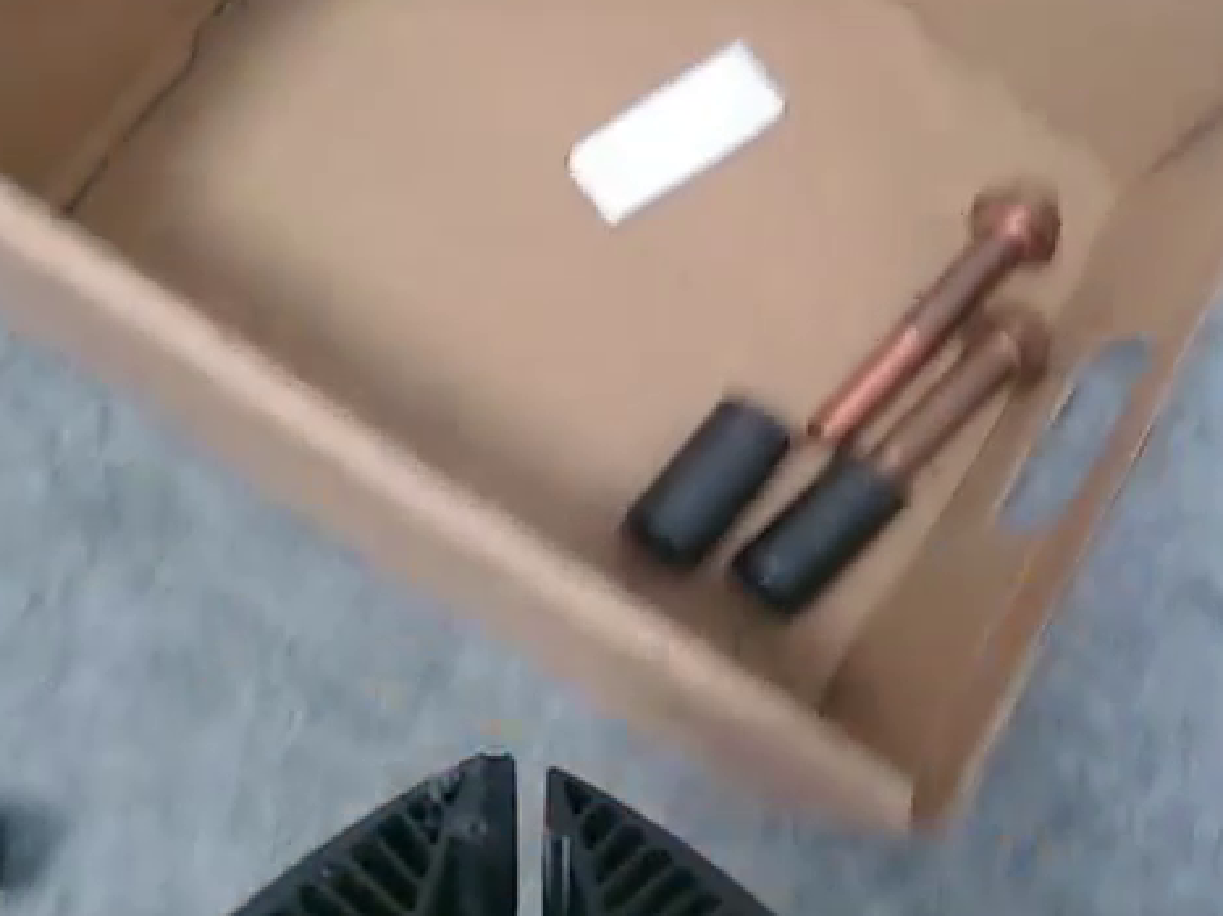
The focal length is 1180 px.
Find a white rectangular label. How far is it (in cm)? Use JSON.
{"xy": [678, 135], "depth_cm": 25.9}
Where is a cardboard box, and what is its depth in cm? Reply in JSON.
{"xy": [405, 526], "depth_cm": 18.5}
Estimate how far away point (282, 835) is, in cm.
22.4
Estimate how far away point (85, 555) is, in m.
0.224
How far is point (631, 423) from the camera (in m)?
0.248
